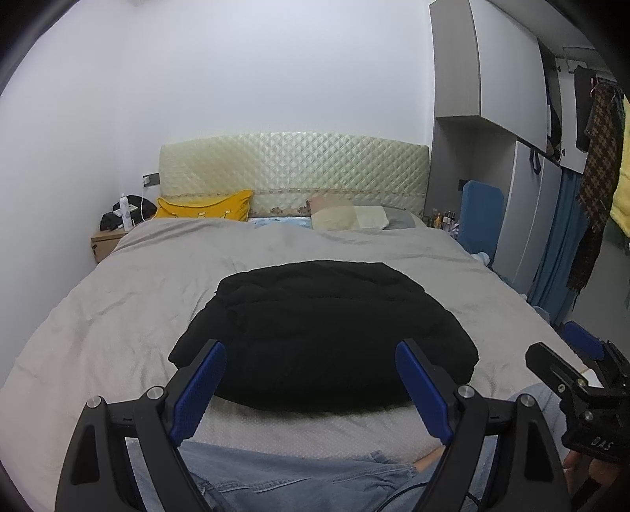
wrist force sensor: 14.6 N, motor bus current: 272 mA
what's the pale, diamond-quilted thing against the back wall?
it's the padded headboard of the bed.
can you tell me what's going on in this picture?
a dark puffy item is laid out on a bed with a light grey cover, with gripper arms and someone's jeans in the foreground and cupboards and hanging clothes off to the right.
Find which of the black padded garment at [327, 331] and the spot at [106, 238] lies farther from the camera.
In this photo, of the black padded garment at [327, 331] and the spot at [106, 238], the more distant one is the spot at [106, 238].
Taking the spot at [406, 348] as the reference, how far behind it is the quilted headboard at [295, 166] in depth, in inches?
From the viewpoint, the quilted headboard at [295, 166] is farther than the spot at [406, 348] by approximately 48.5in.
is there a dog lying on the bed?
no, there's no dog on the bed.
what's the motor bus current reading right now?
the motor bus current is 272 mA.
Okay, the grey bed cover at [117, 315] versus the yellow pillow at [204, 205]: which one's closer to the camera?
When the grey bed cover at [117, 315] and the yellow pillow at [204, 205] are compared by distance to the camera, the closer is the grey bed cover.
